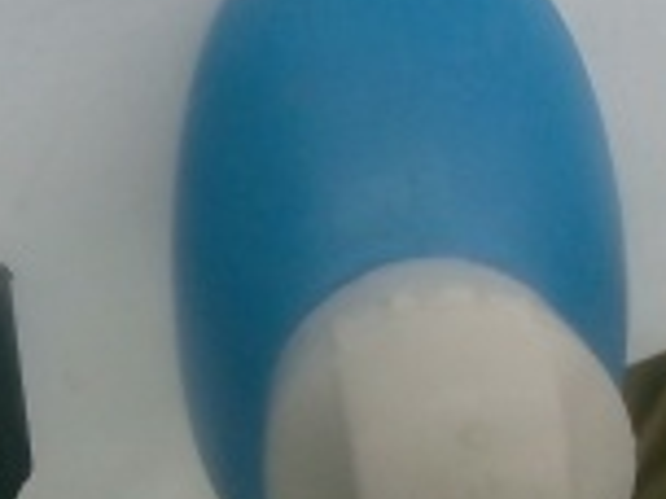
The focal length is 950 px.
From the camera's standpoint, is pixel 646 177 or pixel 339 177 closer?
pixel 339 177

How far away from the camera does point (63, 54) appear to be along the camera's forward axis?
25.3 centimetres

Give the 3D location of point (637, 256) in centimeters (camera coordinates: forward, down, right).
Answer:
(28.1, 0.2, 9.0)

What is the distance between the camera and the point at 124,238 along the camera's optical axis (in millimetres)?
268

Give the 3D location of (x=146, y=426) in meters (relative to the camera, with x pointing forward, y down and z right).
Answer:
(0.286, 0.053, -0.056)

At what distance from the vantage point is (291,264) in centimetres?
9.3

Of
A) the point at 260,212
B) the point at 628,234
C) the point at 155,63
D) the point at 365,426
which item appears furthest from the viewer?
the point at 628,234

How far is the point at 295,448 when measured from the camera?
0.081 metres

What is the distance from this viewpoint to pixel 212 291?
0.102m

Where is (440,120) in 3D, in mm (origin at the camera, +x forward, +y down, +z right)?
(97, -13, 11)

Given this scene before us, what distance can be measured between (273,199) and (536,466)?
0.038 meters

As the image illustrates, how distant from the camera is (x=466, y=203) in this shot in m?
0.093

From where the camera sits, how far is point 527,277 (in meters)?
0.091

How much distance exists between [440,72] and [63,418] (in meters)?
0.215

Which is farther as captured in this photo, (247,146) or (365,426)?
(247,146)

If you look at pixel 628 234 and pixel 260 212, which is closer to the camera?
pixel 260 212

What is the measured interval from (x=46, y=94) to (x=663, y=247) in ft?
0.595

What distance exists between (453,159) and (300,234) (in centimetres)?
1.7

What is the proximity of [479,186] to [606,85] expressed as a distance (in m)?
0.186

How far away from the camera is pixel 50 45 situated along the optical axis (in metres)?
0.252

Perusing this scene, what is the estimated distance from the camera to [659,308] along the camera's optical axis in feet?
0.939

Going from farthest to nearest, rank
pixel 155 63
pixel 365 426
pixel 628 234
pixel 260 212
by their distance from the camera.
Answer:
pixel 628 234 > pixel 155 63 > pixel 260 212 > pixel 365 426
